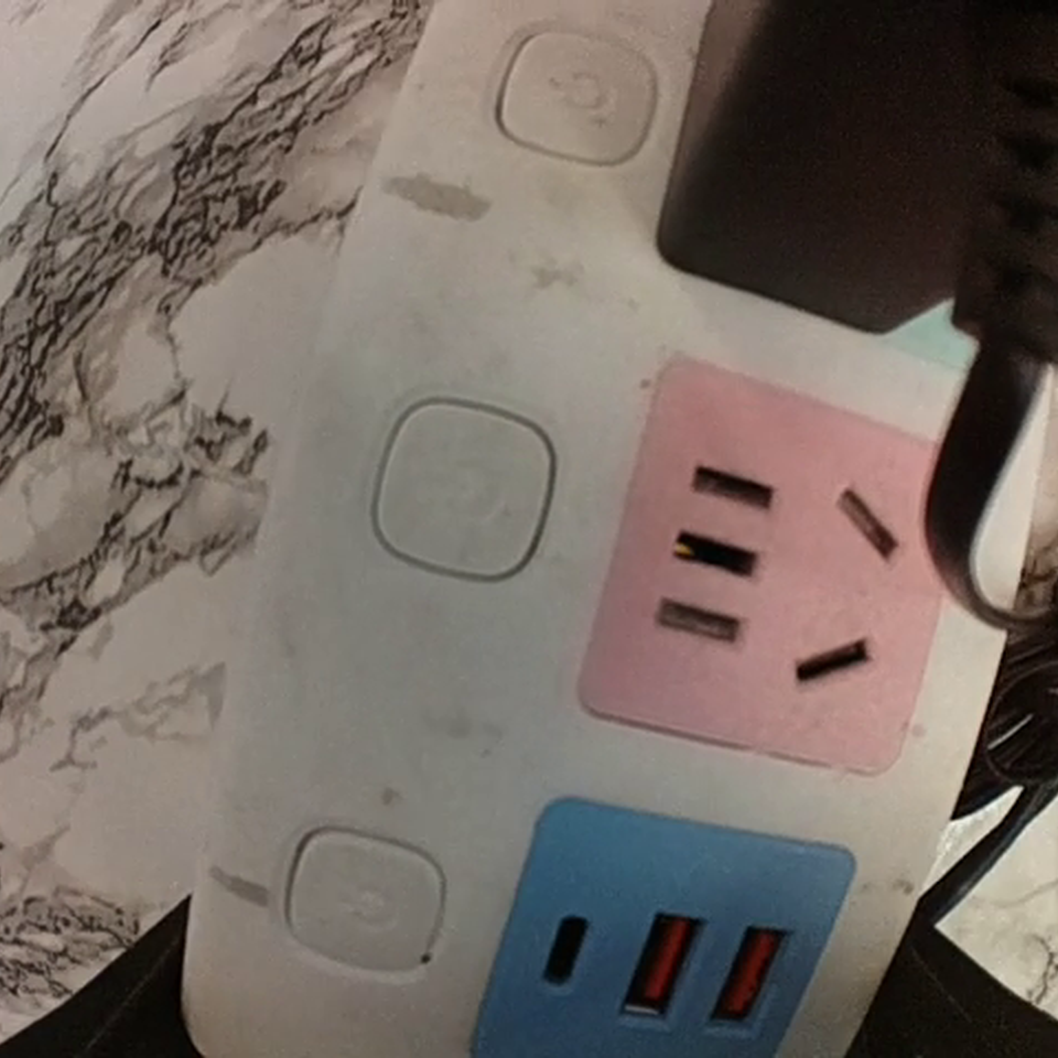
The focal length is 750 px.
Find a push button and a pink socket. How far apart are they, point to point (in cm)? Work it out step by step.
Push button: pixel (463, 488), depth ≈ 6.5 cm
Pink socket: pixel (761, 569), depth ≈ 6.5 cm
Difference in the image plane ≈ 2.8 cm
Depth difference = 6.5 - 6.5 = 0.0 cm
Total distance = √(difference in the image plane² + depth difference²) = √(2.8² + 0.0²) = 2.8 cm
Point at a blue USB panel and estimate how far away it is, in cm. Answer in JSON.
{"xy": [668, 951], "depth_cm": 6.6}
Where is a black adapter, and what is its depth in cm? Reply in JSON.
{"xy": [845, 155], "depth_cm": 4.5}
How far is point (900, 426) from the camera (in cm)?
6.5
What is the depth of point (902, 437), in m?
0.066
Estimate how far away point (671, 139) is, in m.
0.065
